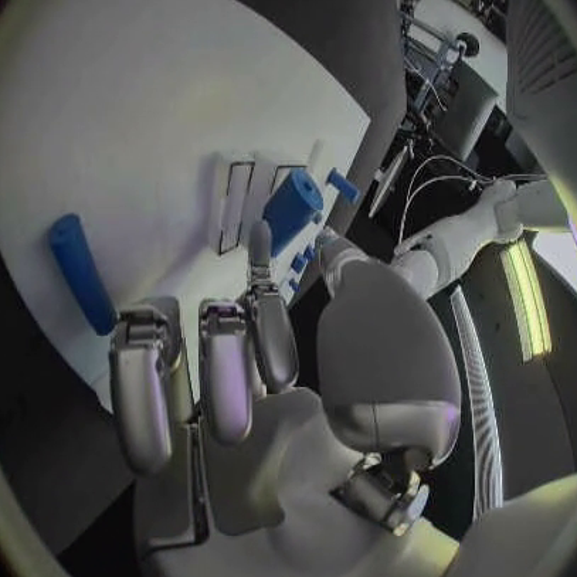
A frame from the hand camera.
From this vantage point, how far off is the point at <209, 139>? Reply in plain English.
Somewhere near 0.083 m.
For this image, determine the depth of the point at <464, 304>. Reply in plain English.
Around 2.292 m.
What's the range from the camera to the point at <455, 316>? Reply in plain English.
About 2.402 m from the camera.
distance the point at <207, 95> and the point at <209, 139>
Reply in plain English.
About 0.019 m.
Seen from the camera, which is farther off, the point at <141, 176> or the point at <202, 270>? Reply in plain English.
The point at <202, 270> is further away.
What's the z-distance of the point at <431, 254> from the camera? Reply in plain English.
Its depth is about 0.315 m.
Guess how far the point at <207, 95> is from the lens. Reply in plain English.
Its depth is about 0.067 m.
What is the Euclidean distance between the point at <455, 316> and the point at <431, 254>? Reply in plain English.
Somewhere around 3.267 m.
